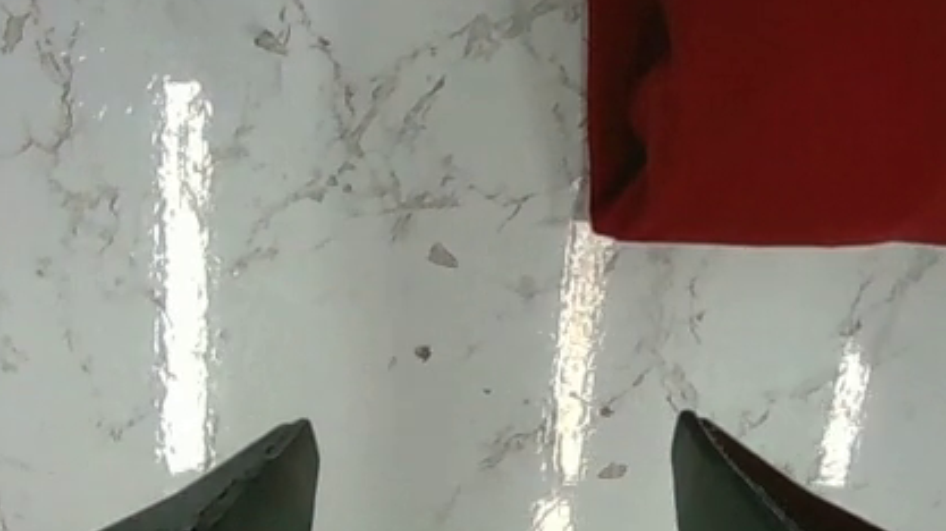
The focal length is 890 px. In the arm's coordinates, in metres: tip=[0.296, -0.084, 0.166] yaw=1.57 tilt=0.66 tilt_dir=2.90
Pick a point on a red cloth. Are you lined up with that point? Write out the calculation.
Red cloth: at (899, 10)
Spot straight below the gripper: (414, 277)
Gap right in the picture: about 0.140 m
Gap up in the picture: about 0.081 m
Picture right, in the arm's axes = (cos(yaw), sin(yaw)) = (cos(1.57), sin(1.57)) = (0.001, 1.000)
Picture up, in the arm's axes = (-sin(yaw), cos(yaw)) = (-1.000, 0.001)
Move = gap right * picture right + gap up * picture up = 0.140 * (0.001, 1.000) + 0.081 * (-1.000, 0.001) = (-0.081, 0.140) m
New position = tip + move = (0.296, -0.084) + (-0.081, 0.140) = (0.215, 0.056) m
Length of the move = sqrt((-0.081)^2 + 0.140^2) = 0.162 m
Lined up (within 0.02 m)? 0.162 >= 0.02, so no
